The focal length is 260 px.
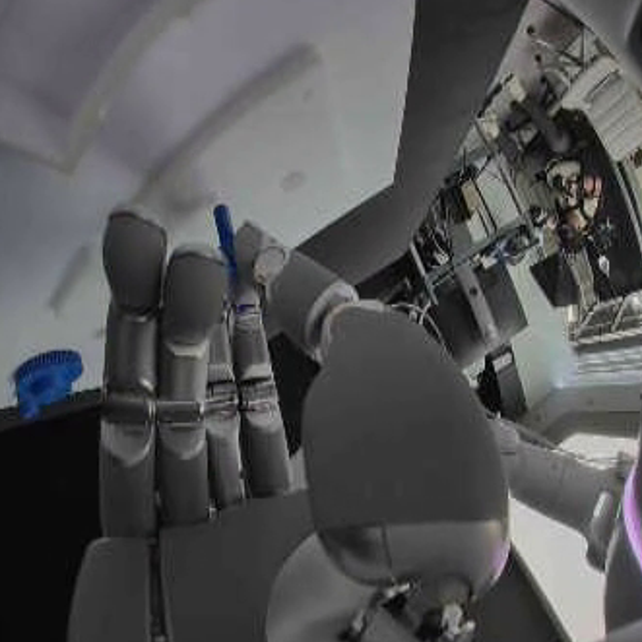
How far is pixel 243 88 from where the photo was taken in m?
0.086

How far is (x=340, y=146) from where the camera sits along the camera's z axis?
0.156 meters

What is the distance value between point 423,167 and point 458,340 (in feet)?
3.950

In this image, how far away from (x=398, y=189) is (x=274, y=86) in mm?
207

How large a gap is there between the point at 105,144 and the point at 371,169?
0.187 meters

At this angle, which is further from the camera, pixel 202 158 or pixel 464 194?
pixel 464 194

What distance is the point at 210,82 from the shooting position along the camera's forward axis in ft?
0.249

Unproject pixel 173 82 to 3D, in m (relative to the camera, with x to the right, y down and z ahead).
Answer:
(-0.048, -0.067, 0.067)

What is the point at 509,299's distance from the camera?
1201 mm

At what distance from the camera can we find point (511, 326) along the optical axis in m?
1.196

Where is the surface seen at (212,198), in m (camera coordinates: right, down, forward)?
(-0.059, -0.055, 0.132)

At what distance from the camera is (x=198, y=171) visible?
0.361 feet

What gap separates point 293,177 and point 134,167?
98mm

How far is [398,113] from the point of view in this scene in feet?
0.494

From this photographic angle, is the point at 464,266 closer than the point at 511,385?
Yes

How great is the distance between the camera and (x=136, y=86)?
5.8 cm

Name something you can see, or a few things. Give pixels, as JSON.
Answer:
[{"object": "thin blue peg", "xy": [222, 235]}]

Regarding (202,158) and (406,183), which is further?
(406,183)
